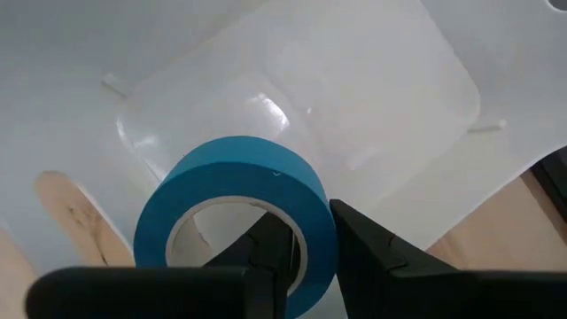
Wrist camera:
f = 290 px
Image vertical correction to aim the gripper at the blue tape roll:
up
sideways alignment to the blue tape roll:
2.2 cm to the left
